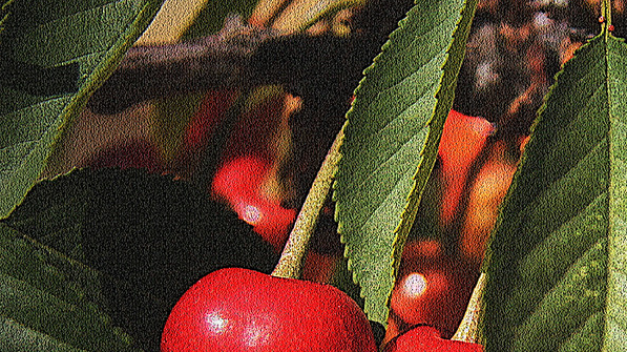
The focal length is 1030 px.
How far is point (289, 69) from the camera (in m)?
0.16
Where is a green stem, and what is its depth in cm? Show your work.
Pixel: (310, 212)
Endpoints: (283, 276), (345, 126)
Size in pixels = √((345 - 283)² + (276 - 126)²) = 162 px
Real size ≈ 2.0 cm
Depth = focal length × real size / size in pixels = 1030 × 2.0 / 162 = 12.7 cm
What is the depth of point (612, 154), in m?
0.10
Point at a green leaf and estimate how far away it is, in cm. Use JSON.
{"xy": [585, 322], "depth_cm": 9.9}
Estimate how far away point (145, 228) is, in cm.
12.7
